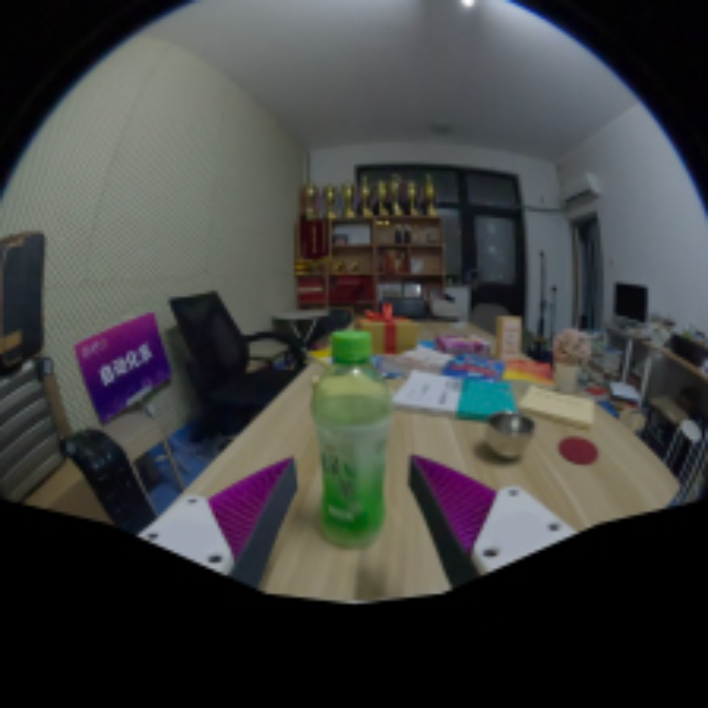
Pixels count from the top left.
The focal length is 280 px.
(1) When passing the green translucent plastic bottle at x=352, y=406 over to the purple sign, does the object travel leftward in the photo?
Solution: Yes.
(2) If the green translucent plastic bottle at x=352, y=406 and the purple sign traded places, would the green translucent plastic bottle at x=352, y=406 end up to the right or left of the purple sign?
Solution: Left.
